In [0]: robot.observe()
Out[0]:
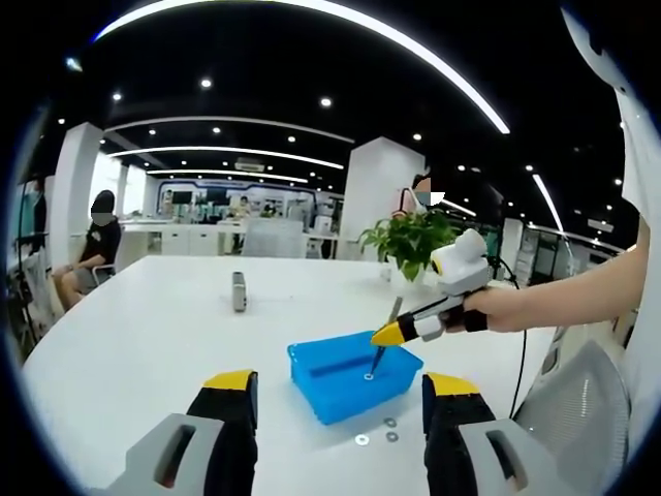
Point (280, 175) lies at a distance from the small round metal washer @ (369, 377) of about 5.5 m.
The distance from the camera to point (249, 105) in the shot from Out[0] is 2.5 m.
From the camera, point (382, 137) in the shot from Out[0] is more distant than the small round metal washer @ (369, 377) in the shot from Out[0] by 2.7 m.
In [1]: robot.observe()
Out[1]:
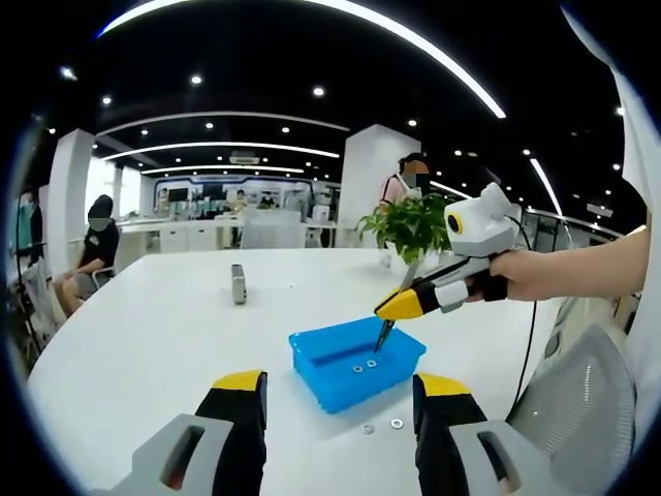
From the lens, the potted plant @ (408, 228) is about 0.7 m away.
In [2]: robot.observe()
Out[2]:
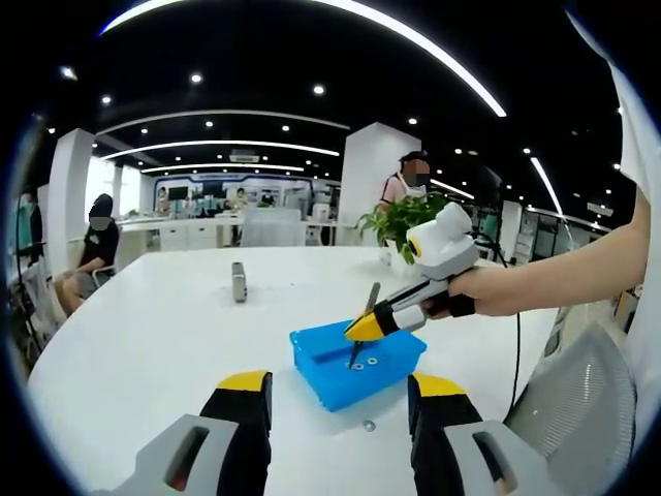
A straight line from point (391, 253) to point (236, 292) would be 0.6 m long.
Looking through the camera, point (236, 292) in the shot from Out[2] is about 0.5 m away.
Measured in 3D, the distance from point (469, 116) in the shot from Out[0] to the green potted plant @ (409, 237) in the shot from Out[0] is 2.8 m.
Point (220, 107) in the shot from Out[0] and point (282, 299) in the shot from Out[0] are 3.7 m apart.
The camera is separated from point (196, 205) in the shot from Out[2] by 4.3 m.
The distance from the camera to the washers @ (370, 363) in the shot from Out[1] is 0.3 m.
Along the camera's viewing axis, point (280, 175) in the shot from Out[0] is 4.9 m out.
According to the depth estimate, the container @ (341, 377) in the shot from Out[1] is 0.3 m from the camera.
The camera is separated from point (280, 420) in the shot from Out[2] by 0.2 m.
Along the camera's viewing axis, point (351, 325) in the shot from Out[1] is 0.3 m out.
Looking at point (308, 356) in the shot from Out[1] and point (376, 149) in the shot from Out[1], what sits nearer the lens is point (308, 356) in the shot from Out[1].
